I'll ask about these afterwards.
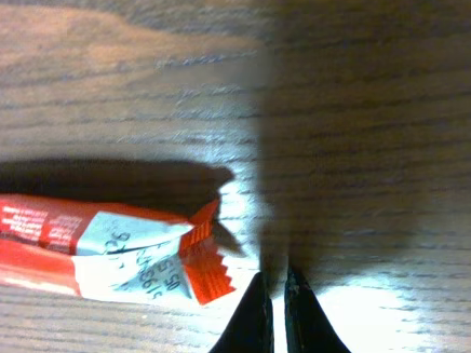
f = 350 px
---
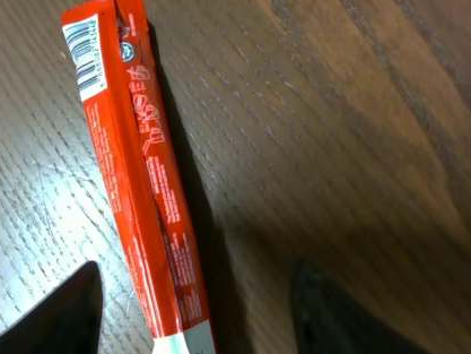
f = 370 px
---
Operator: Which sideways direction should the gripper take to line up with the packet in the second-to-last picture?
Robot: left
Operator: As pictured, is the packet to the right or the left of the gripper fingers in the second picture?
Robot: left
